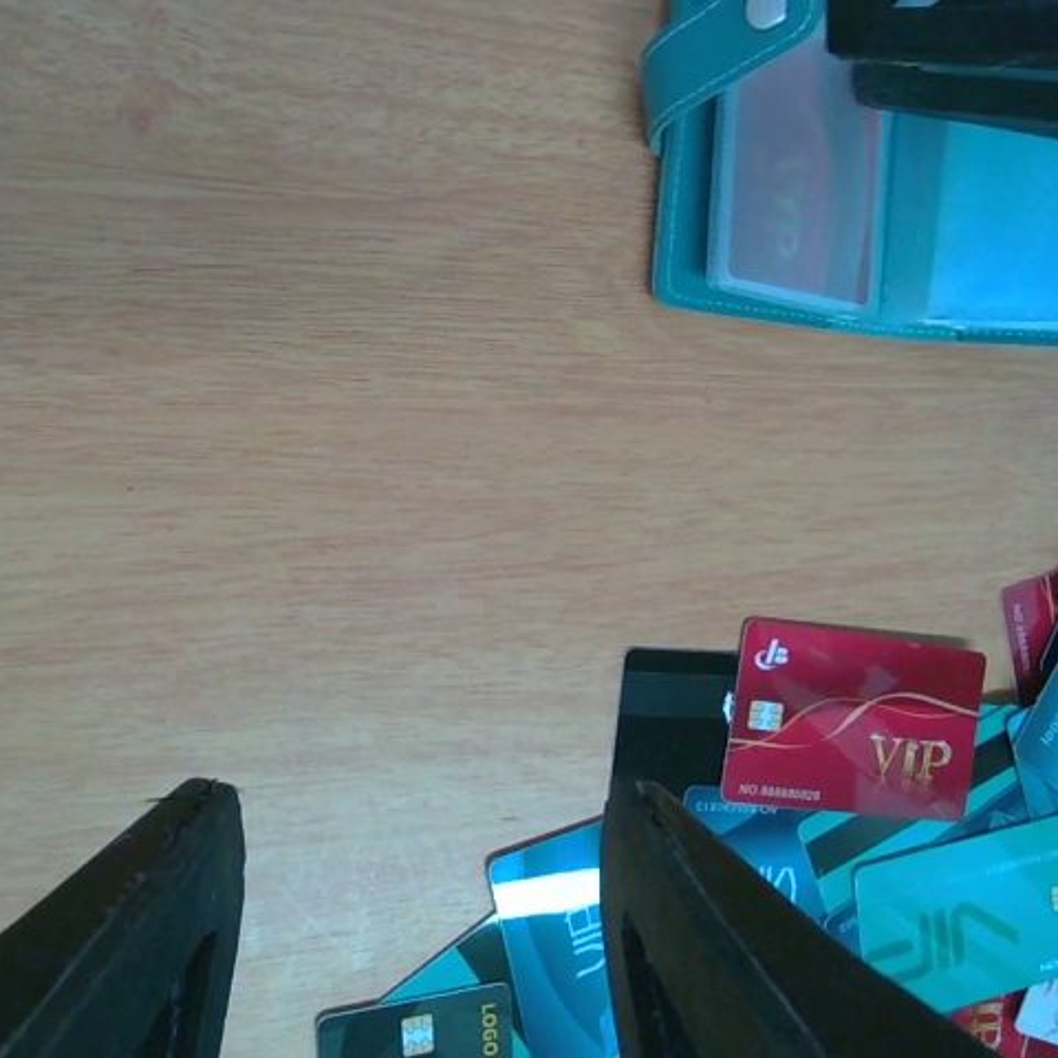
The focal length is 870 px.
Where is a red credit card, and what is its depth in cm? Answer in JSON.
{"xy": [851, 721], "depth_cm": 25.9}
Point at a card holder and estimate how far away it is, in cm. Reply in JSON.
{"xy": [999, 225], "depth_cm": 23.9}
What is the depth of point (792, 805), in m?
0.256
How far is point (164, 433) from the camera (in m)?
0.209
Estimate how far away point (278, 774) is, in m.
0.221
